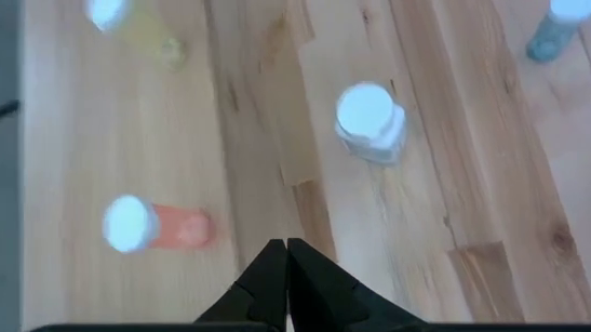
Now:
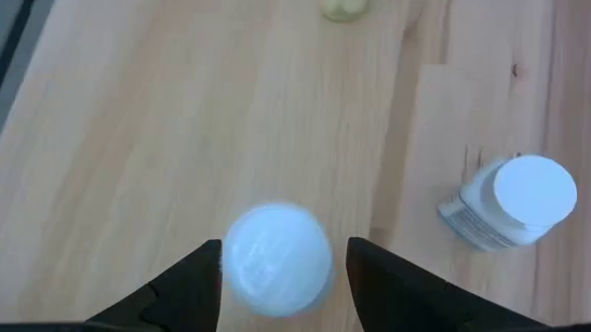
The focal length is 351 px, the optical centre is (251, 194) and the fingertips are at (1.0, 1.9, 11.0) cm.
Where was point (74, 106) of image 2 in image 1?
[53, 195]
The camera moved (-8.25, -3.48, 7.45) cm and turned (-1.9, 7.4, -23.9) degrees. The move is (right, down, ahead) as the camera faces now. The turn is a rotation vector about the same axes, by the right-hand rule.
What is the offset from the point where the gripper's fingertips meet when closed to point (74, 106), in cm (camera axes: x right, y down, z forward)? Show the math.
In image 1: (53, 195)
Lens distortion: small
Corrected for the turn = (53, 195) rotated by (1.9, -7.4, 23.9) degrees = (10, 86)
Parallax in x = 10 − 74 = -64 px
Pixels from centre = 10 − 251 = -241 px
Depth = (focal length × move right − pixels from centre × move ahead) ÷ parallax = (351 × (-8.25) − (-241) × 7.45) ÷ (-64) = (-2895.75 − (-1795.45)) ÷ (-64) = -1100.3 ÷ (-64) = 17.2 cm
Right of the camera = (x − centre x) × depth ÷ focal length = (74 − 251) × 17.2 ÷ 351 = -8.7 cm
Down from the camera = (y − centre y) × depth ÷ focal length = (106 − 194) × 17.2 ÷ 351 = -4.3 cm
Offset = (right, down, depth) − fingertips = (-8.7, -4.3, 17.2) − (1.0, 1.9, 11.0) = (-9.7, -6.2, 6.2) cm
Between the fingers? no
